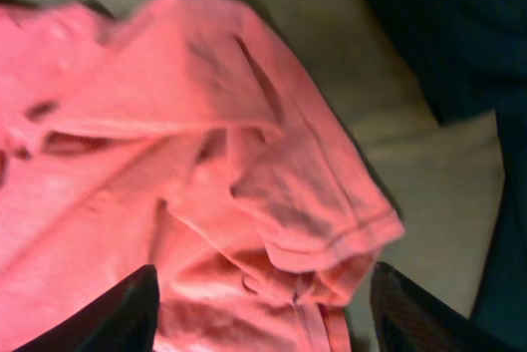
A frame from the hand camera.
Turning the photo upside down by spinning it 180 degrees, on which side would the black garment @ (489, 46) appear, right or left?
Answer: left
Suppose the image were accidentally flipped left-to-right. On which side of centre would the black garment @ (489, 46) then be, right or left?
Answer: left
